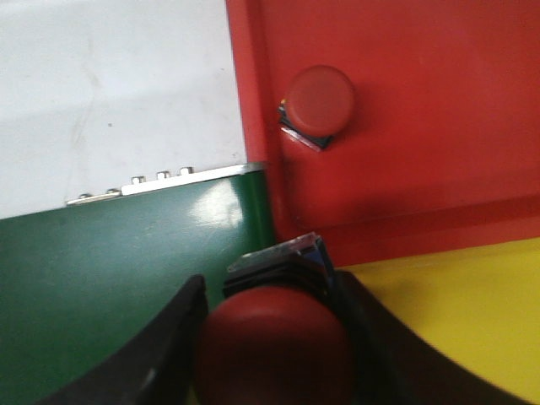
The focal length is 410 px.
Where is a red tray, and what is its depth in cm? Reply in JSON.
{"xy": [432, 170], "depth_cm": 29.0}
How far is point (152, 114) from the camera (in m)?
0.299
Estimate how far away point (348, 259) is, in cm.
26.3
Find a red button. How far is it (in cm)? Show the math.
Position in the image: (319, 97)
Opposite edges: (319, 66), (319, 136)
Span in the image = 136 − 66 = 70 px
True span ≈ 3.7 cm
Depth = focal length × true span / span in the image = 410 × 3.7 / 70 = 21.7 cm
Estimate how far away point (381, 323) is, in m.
0.085
